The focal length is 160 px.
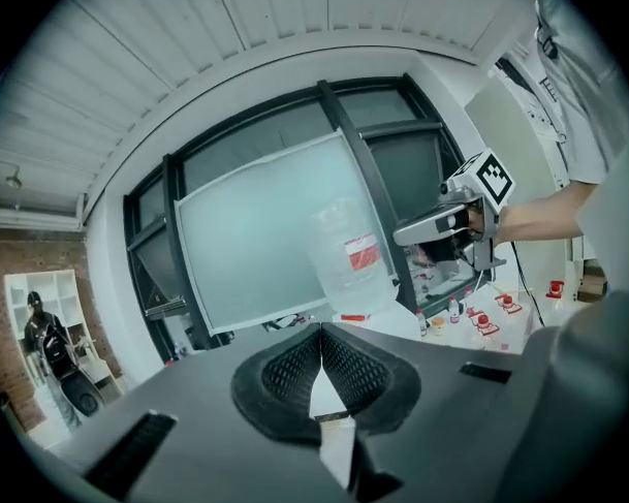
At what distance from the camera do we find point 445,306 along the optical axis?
1.042 meters

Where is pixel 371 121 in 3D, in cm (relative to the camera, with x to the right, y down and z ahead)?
(53.1, -121.8, 116.0)

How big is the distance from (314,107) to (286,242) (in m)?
1.299

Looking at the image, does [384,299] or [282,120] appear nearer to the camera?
[384,299]

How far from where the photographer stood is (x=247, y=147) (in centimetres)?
121.3

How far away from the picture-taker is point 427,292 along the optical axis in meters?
1.368

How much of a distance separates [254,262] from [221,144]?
122.9cm

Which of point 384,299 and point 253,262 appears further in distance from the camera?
point 253,262

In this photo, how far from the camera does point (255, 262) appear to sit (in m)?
1.178

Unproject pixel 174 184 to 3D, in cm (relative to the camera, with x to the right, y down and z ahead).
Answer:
(-142.9, -68.3, 119.6)

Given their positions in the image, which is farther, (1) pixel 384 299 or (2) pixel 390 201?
(2) pixel 390 201

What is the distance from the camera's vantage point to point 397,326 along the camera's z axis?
19.48 inches

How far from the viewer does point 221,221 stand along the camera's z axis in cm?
117.9

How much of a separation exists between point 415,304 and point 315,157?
1.339 metres

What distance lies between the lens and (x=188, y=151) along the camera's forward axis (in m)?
1.177

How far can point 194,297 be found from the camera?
1.150 meters

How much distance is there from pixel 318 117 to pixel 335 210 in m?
1.281

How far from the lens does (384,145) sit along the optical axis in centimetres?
105.3

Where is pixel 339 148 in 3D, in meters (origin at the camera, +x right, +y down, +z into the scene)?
(0.193, -0.807, 1.079)

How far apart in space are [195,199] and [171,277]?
0.792 m

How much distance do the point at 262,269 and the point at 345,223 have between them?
0.868 meters
